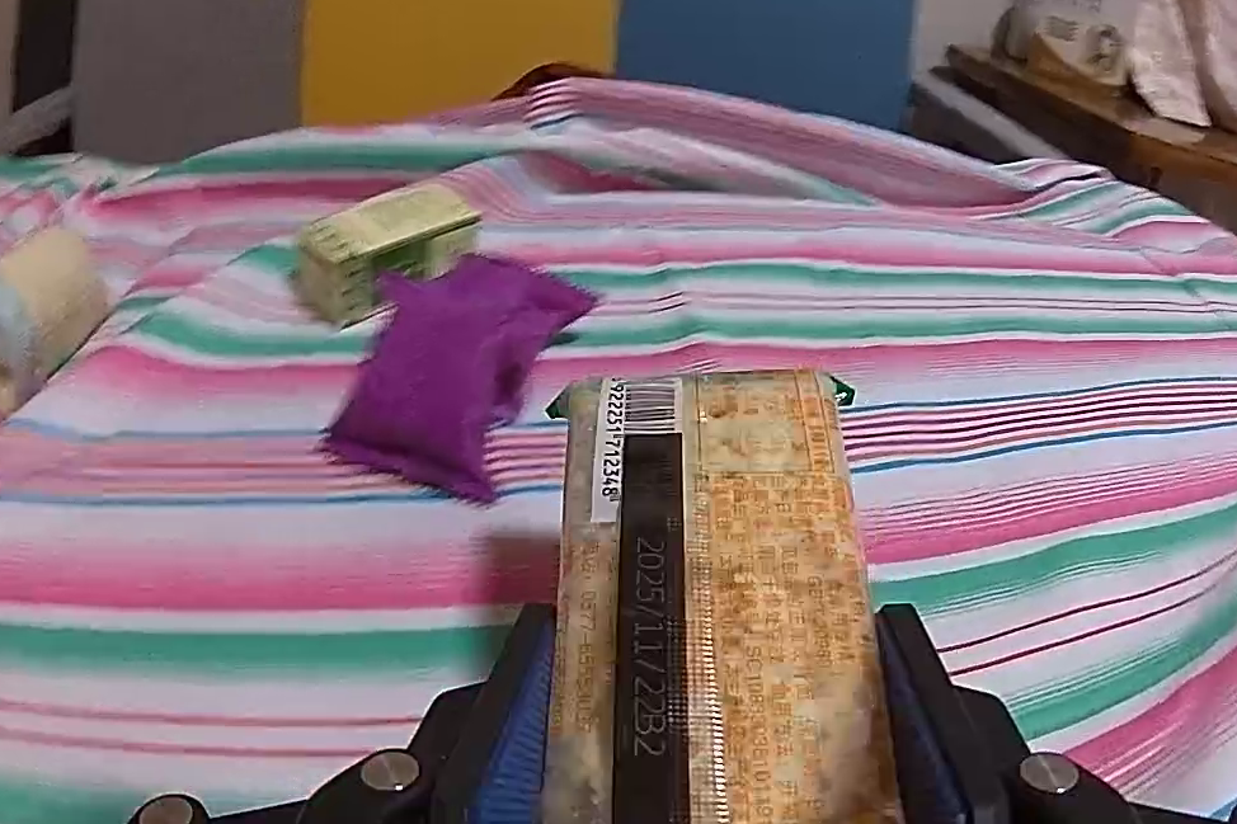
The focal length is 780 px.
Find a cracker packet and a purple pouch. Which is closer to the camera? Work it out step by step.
Cracker packet: at (722, 813), depth ≈ 9.2 cm
Purple pouch: at (461, 343), depth ≈ 20.3 cm
Compare the depths: 9.2 < 20.3
Answer: cracker packet
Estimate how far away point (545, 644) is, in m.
0.106
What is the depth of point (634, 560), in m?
0.117
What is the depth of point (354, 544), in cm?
18.2
